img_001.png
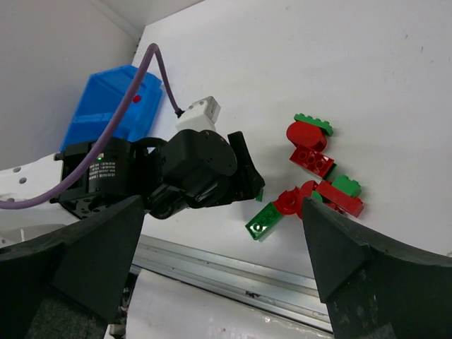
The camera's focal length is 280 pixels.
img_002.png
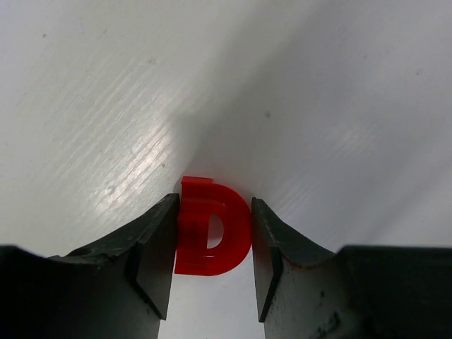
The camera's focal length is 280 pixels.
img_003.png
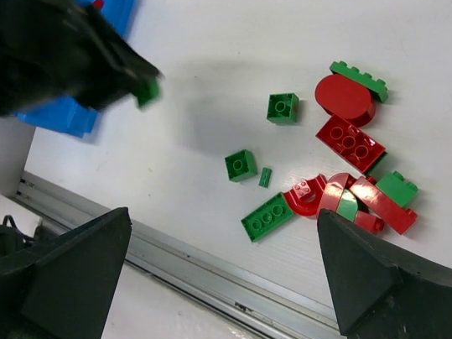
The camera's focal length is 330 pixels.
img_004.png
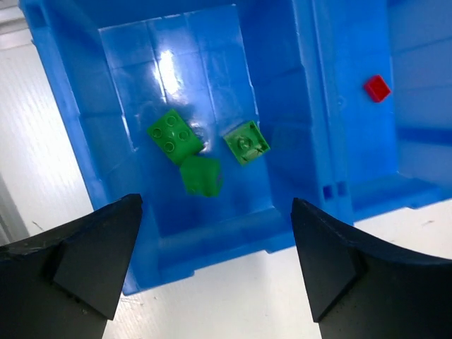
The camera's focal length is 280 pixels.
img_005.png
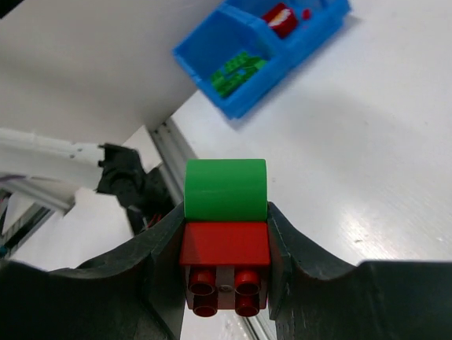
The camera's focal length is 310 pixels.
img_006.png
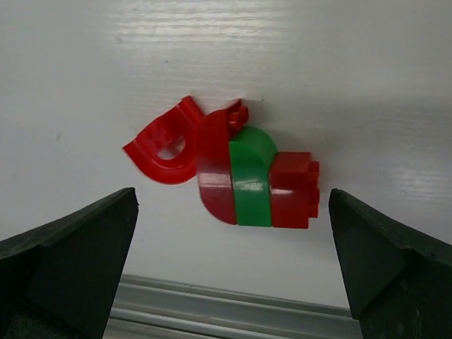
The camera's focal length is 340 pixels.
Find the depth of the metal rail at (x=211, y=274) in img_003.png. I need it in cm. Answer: 43.6 centimetres
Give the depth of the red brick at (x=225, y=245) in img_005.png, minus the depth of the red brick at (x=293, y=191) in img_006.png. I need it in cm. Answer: -5.6 centimetres
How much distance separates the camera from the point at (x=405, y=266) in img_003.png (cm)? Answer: 8.1 centimetres
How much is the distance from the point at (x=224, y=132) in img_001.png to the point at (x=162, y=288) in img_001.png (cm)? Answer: 33.9 centimetres
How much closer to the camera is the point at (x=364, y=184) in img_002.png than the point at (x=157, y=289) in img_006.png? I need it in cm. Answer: 11.8 centimetres
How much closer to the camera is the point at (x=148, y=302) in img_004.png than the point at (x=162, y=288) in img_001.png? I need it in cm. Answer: 24.2 centimetres
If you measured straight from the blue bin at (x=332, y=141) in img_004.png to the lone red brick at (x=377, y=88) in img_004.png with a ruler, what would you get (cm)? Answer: 15.6 centimetres
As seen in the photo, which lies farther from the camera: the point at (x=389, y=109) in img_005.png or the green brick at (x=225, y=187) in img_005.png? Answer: the point at (x=389, y=109) in img_005.png
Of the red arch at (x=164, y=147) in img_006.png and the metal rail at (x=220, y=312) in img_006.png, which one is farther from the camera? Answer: the metal rail
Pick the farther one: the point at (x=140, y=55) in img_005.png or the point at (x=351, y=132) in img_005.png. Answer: the point at (x=140, y=55) in img_005.png
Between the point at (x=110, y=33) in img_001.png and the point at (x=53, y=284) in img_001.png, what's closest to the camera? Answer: the point at (x=53, y=284) in img_001.png
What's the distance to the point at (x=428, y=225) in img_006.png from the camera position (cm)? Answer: 18.2 centimetres
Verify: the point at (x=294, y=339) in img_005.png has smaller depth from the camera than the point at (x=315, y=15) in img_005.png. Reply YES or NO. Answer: YES
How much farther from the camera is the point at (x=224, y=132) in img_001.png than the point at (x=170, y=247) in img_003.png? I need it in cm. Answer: 11.5 centimetres
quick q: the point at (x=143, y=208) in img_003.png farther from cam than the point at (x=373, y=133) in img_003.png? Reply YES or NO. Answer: YES
